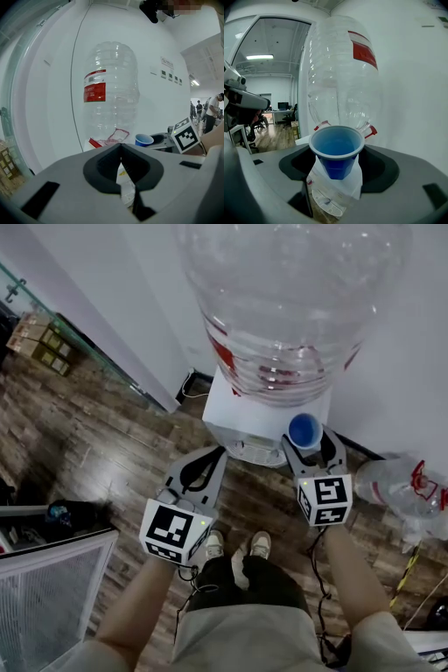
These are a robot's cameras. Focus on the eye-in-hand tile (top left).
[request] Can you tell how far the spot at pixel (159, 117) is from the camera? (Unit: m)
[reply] ~0.608 m
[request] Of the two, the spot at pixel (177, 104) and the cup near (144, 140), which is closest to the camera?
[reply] The cup near (144, 140)
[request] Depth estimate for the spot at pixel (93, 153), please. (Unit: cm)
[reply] ~7.1 cm
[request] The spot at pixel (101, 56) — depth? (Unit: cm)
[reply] ~18.5 cm
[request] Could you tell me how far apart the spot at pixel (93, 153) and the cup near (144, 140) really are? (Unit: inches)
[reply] ~9.2 in
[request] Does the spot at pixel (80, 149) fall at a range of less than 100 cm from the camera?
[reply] Yes
